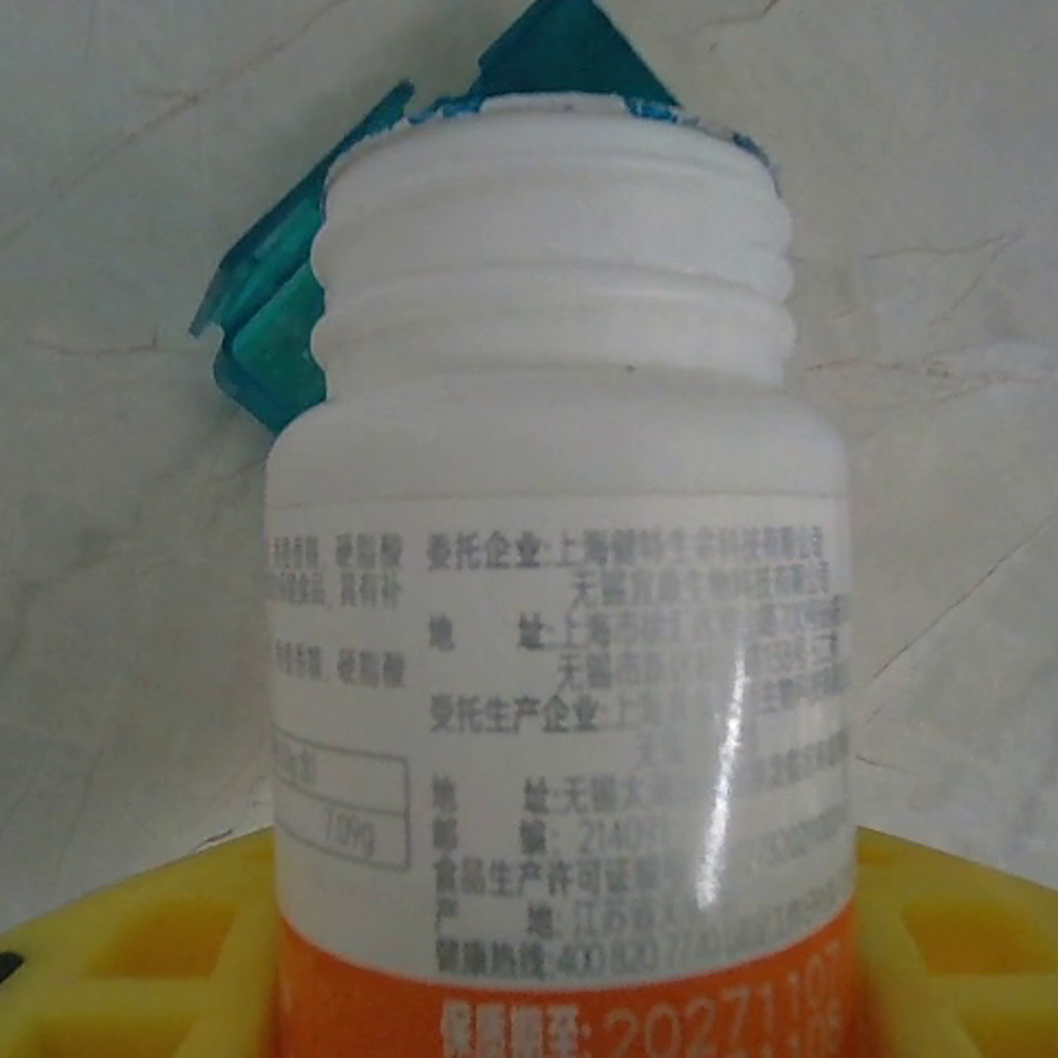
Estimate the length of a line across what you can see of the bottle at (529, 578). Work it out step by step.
Physical span: about 4.1 cm
Endpoints: (270, 583), (847, 574)
Apparent span = sqrt((847 - 270)^2 + (583 - 574)^2) = 577 px
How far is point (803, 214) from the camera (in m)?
0.188
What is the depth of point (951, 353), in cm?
20.9
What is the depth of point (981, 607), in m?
0.212
